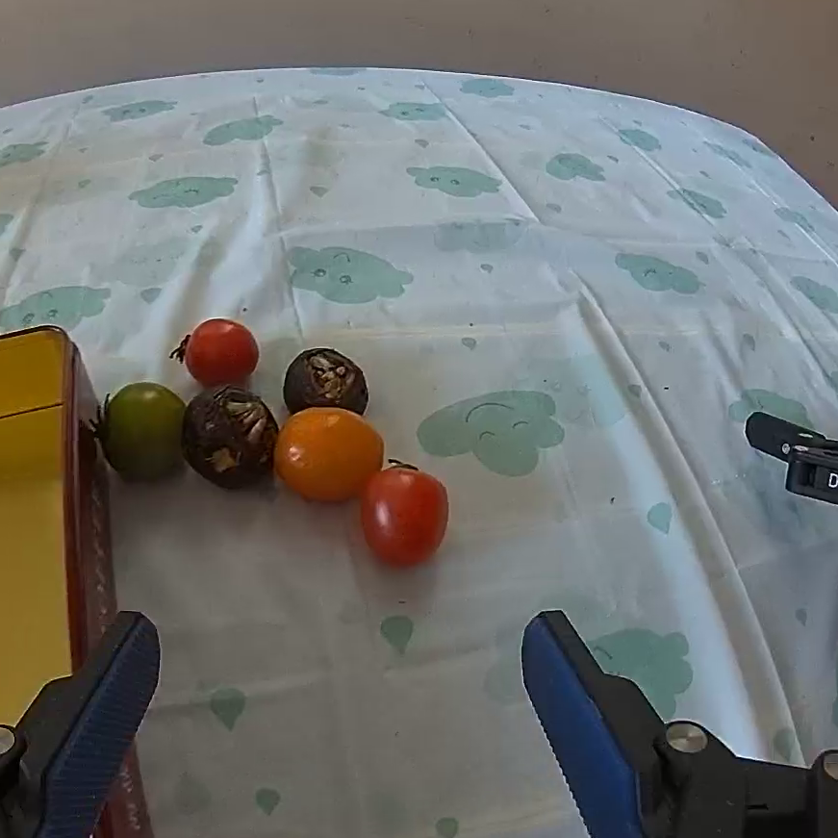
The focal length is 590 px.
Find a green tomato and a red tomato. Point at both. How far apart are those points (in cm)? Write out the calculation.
Green tomato: at (141, 423), depth ~ 20.9 cm
Red tomato: at (403, 510), depth ~ 19.7 cm
Difference across the image ~ 9.9 cm
Depth difference = 20.9 - 19.7 = 1.2 cm
Total distance = sqrt(difference across the image**2 + depth difference**2) = sqrt(9.9**2 + 1.2**2) = 10.0 cm
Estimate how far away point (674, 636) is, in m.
0.200
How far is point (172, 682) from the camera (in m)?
0.185
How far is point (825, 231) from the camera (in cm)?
43.5
